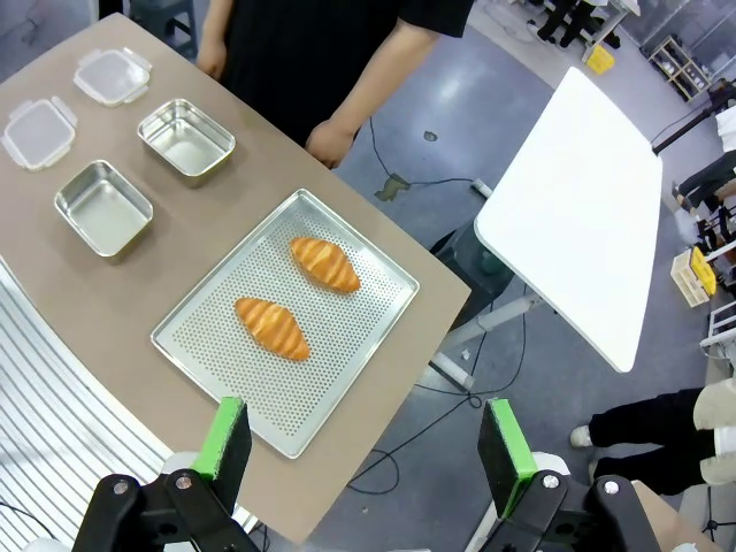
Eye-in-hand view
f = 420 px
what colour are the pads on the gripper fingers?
bright green

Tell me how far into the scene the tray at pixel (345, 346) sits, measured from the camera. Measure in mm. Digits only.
726

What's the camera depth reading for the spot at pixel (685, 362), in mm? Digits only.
2377

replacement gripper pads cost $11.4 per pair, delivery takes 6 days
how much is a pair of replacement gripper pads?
$11.4 per pair

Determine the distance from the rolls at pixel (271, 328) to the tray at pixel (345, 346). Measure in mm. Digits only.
142

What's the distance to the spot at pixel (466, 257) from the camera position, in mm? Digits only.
1462

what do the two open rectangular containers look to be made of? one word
metal

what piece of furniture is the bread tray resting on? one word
table

